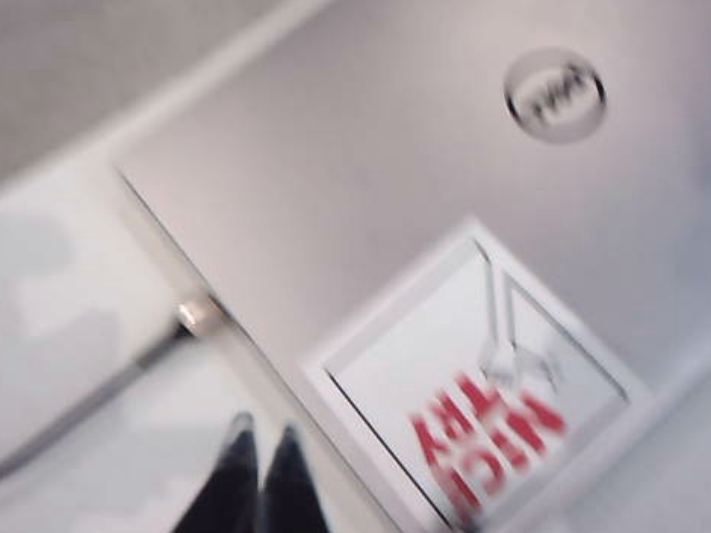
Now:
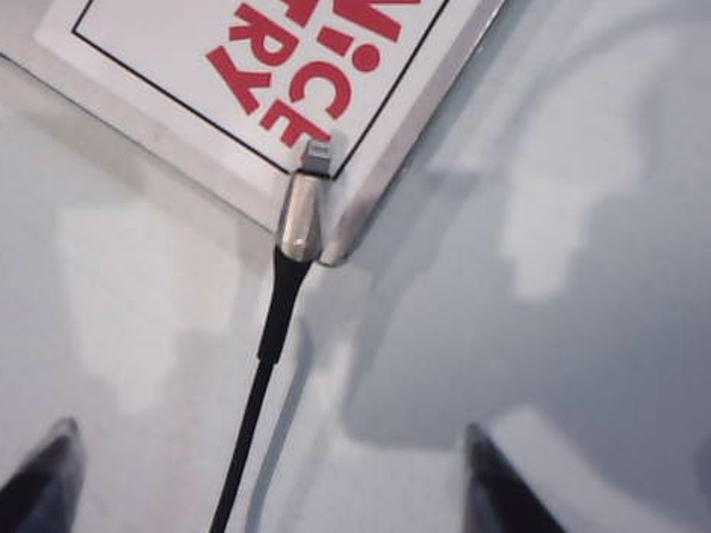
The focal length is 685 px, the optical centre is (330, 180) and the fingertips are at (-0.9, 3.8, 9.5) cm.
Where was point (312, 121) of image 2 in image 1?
[472, 490]
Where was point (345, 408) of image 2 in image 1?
out of view
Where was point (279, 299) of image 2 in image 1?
out of view
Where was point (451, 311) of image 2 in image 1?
out of view
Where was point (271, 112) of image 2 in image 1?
[445, 474]
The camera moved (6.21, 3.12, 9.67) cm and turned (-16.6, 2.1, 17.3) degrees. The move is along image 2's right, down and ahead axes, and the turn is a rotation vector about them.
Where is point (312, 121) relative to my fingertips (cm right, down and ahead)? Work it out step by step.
In image 1: (472, 490)
Lens distortion: small
Without the rotation = (472, 490) rotated by (16.6, -2.1, -17.3) degrees = (487, 228)
Shift in x = 487 - 312 = 175 px
Pixels from centre = 487 - 330 = 157 px
Depth = (focal length · move right - pixels from centre · move ahead) / shift = (685 · 6.21 - 157 · 9.67) / 175 = (4253.85 - 1518.19) / 175 = 2735.66 / 175 = 15.6 cm
Right of the camera = (x - centre x) · depth / focal length = (312 - 330) · 15.6 / 685 = -0.4 cm
Down from the camera = (y - centre y) · depth / focal length = (121 - 180) · 15.6 / 685 = -1.3 cm
Offset = (right, down, depth) - fingertips = (-0.4, -1.3, 15.6) - (-0.9, 3.8, 9.5) = (0.5, -5.1, 6.1) cm
Between the fingers? no
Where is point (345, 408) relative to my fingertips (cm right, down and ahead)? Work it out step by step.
In image 1: out of view, so can't triangulate
Depth ≈ 17.2 cm
Right of the camera = (x - centre x) · depth / focal length = (345 - 330) · 17.2 / 685 = 0.4 cm
Down from the camera = (y - centre y) · depth / focal length = (408 - 180) · 17.2 / 685 = 5.7 cm
Offset = (right, down, depth) - fingertips = (0.4, 5.7, 17.2) - (-0.9, 3.8, 9.5) = (1.3, 1.9, 7.7) cm
Between the fingers? no
